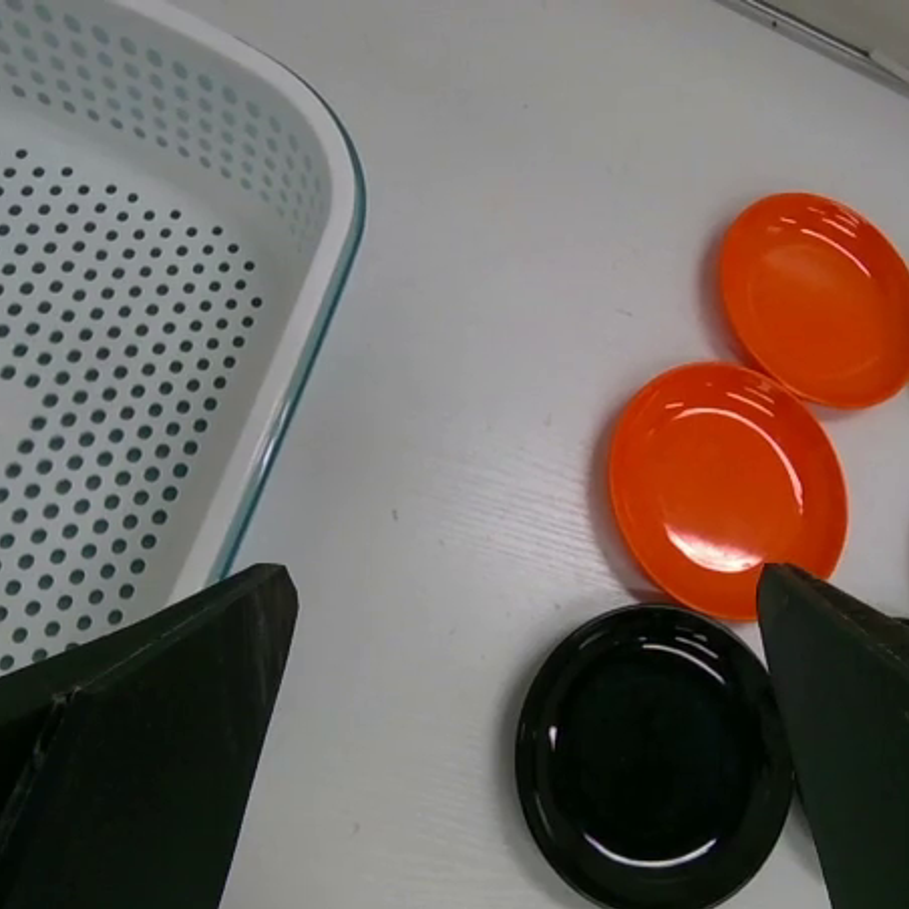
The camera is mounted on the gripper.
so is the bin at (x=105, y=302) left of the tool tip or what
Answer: Yep.
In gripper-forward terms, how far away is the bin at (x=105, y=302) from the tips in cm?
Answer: 22.8 cm.
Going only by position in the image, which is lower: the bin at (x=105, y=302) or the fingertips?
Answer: The fingertips.
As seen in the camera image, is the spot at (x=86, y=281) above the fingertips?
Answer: Yep.
